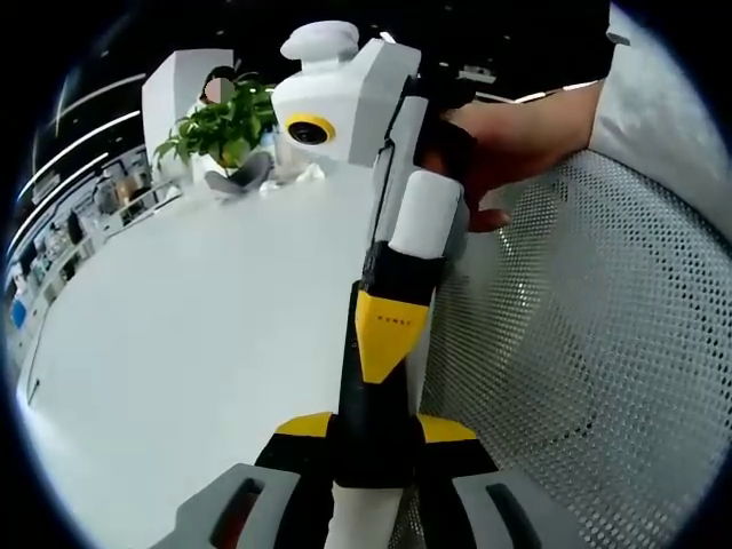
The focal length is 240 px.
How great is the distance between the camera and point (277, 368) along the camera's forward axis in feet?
0.49

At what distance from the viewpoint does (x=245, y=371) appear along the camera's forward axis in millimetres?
145

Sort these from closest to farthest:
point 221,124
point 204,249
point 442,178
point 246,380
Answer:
1. point 442,178
2. point 246,380
3. point 204,249
4. point 221,124

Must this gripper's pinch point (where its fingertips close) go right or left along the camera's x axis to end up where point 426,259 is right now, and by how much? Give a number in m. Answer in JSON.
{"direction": "right", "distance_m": 0.021}

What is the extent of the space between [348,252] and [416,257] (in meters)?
0.18

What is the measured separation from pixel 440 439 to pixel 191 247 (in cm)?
40.3

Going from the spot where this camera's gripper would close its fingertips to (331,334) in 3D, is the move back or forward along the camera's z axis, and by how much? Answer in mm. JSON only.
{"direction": "forward", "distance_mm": 49}

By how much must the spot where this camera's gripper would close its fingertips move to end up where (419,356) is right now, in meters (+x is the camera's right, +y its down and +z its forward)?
(0.030, -0.008, 0.035)

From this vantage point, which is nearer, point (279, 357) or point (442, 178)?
point (442, 178)

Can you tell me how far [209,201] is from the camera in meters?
0.48

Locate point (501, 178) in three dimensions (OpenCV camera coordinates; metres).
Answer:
(0.074, -0.069, 0.120)

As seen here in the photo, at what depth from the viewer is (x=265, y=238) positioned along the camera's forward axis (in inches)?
11.46

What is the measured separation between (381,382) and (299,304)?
112 millimetres

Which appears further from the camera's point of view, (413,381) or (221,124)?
(221,124)

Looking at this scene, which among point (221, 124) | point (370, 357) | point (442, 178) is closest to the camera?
point (442, 178)

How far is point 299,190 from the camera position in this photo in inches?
17.52

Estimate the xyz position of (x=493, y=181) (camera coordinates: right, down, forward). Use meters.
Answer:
(0.068, -0.067, 0.121)

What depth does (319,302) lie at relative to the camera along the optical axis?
0.20 meters

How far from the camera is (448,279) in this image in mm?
228

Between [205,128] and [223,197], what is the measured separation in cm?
19.5

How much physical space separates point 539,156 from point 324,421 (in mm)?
182

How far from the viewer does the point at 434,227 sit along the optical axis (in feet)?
0.28

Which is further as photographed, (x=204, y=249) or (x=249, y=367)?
(x=204, y=249)

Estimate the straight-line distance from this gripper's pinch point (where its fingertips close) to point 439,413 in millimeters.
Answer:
58

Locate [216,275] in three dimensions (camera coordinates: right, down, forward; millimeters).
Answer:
(-186, -22, 232)

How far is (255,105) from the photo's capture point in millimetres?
404

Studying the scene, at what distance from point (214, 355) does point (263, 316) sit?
0.178 ft
